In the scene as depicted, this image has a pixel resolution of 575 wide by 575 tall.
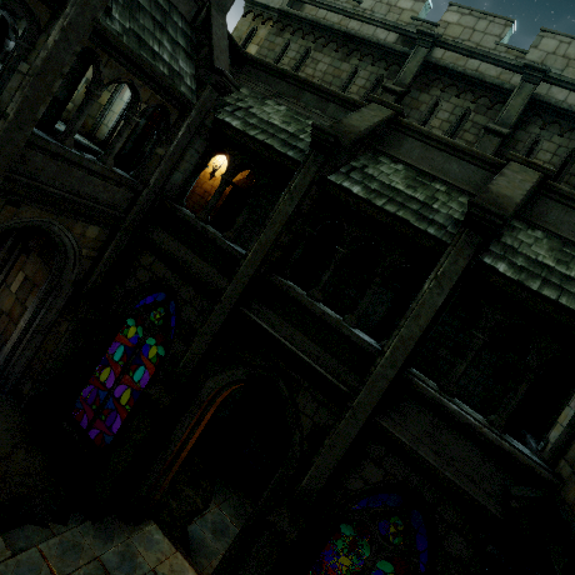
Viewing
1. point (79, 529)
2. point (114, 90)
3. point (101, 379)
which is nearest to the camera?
point (79, 529)

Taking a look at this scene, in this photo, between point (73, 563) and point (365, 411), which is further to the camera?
point (73, 563)

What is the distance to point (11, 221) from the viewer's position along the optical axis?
26.6 feet

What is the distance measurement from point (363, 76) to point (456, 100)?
3361 mm

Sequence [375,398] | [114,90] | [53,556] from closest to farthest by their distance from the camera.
[375,398] → [53,556] → [114,90]

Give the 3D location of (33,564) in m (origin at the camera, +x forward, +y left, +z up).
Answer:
(7.74, 4.42, -4.82)

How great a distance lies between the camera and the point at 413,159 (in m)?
8.96

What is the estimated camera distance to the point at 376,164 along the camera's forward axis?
28.9 feet

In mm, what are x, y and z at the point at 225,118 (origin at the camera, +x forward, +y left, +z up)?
(9614, 1471, 4170)

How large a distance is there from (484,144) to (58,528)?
13604 millimetres

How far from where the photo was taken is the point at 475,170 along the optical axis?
8.37 m

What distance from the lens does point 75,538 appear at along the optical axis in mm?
8540

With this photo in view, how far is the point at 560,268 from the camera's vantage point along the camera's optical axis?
6.91 meters

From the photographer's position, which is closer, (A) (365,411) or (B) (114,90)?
(A) (365,411)

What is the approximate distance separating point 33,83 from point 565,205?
9.99 m

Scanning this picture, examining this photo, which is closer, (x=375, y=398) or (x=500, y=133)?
(x=375, y=398)

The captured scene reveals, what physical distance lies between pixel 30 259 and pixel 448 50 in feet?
45.3

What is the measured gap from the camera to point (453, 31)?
11.9 m

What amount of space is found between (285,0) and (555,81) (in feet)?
33.5

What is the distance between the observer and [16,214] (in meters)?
8.04

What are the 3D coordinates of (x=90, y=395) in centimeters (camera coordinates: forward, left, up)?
(1252, 574, -312)

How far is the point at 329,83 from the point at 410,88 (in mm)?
2942

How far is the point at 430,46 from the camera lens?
11945mm
